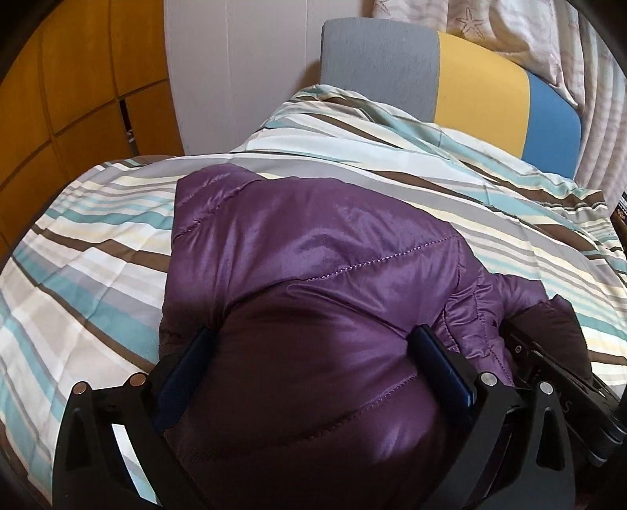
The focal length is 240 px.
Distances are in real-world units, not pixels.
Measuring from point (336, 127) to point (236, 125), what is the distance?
3.086 feet

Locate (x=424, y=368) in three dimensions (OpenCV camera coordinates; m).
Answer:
(0.049, 0.047, 0.091)

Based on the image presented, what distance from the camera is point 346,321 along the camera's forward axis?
99mm

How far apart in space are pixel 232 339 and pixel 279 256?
43mm

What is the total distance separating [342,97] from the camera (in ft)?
1.934

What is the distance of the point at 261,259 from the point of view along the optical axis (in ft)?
0.346

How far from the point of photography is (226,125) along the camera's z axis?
114.0cm

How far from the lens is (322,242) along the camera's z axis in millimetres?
108

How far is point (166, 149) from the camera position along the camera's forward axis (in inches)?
44.91

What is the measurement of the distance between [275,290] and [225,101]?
4.437 feet

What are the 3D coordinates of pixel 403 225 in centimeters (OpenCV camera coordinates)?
(4.7, -1.9, 11.9)

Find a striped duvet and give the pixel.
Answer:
(98, 243)

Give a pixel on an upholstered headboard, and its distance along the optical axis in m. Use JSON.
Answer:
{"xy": [431, 74], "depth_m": 0.523}

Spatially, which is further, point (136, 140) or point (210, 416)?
point (136, 140)

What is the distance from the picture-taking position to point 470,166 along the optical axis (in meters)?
0.561

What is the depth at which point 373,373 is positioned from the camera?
8.9cm

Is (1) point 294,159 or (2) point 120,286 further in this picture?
(1) point 294,159

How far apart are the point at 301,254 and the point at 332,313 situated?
0.094ft
